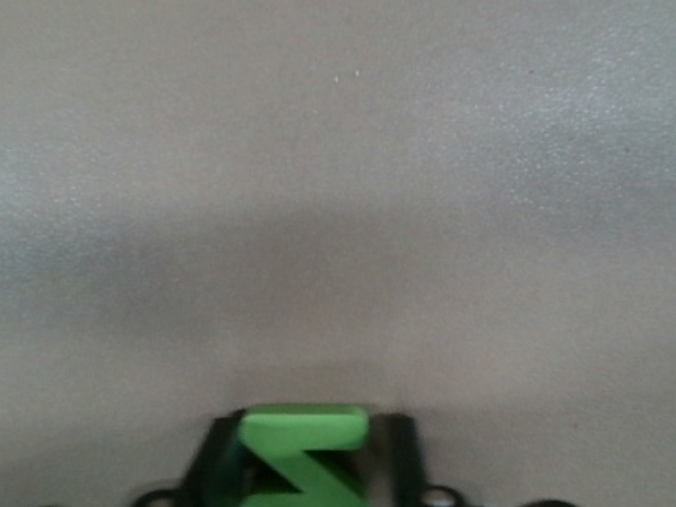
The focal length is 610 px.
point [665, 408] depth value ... 15.7 cm
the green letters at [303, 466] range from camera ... 15.4 cm
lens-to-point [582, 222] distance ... 15.3 cm
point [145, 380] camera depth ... 16.4 cm
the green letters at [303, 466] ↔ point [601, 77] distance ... 12.3 cm
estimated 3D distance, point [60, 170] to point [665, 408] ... 17.0 cm
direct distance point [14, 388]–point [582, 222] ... 15.6 cm
